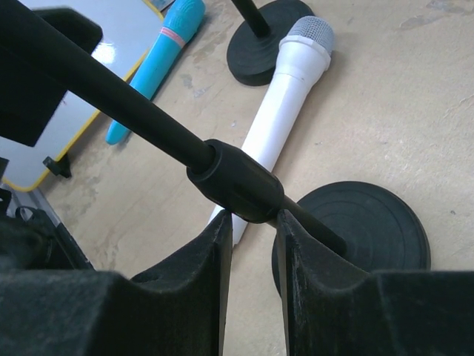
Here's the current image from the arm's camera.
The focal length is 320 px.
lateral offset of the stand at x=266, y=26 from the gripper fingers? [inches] Right by 0.4 inches.
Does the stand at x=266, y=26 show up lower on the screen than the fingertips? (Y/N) N.
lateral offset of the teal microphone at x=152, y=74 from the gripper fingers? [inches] Left by 5.5 inches.
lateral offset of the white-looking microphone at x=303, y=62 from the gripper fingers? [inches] Right by 1.6 inches.
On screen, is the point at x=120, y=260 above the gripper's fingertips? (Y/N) N.
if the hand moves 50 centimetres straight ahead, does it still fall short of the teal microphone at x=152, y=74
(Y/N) N.
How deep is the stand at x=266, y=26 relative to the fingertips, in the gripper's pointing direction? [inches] 10.3 inches.
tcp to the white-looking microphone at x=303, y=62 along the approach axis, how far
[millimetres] 172 millimetres.
